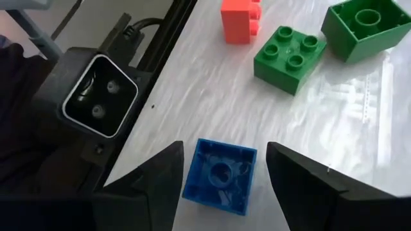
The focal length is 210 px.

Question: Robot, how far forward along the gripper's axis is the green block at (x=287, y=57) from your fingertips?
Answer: Approx. 0.036 m.

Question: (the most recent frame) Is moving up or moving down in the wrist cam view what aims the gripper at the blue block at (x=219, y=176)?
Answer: Direction: down.

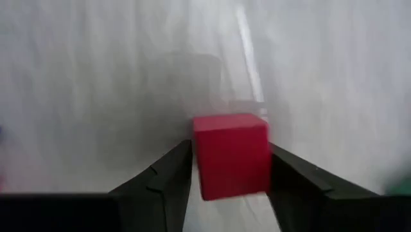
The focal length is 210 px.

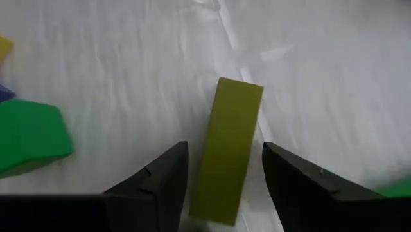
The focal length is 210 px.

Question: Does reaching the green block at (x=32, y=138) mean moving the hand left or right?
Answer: From what I can see, left.

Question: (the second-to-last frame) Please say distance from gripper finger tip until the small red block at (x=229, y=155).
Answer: Around 0.024 m, I'd say.

